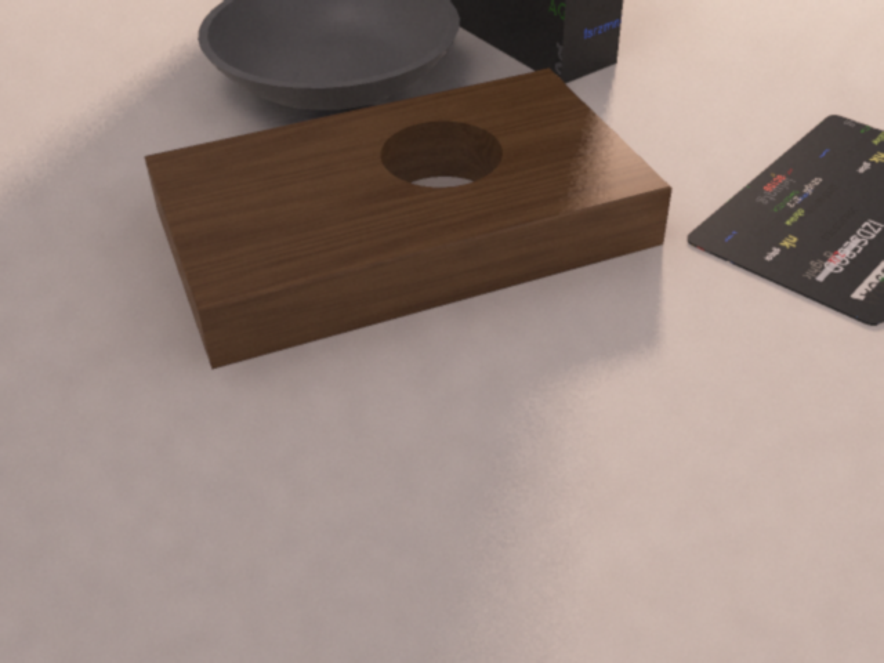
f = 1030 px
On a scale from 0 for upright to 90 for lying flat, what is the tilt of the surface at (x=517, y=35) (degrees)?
0
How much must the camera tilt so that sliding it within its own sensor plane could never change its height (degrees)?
48
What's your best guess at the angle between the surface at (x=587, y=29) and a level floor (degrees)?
90
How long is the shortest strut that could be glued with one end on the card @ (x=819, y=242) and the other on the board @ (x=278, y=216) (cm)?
0.7
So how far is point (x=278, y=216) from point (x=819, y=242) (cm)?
14.1
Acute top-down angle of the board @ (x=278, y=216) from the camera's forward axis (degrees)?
69
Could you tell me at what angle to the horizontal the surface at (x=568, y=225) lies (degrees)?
90
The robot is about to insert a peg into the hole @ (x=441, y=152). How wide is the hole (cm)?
3.3
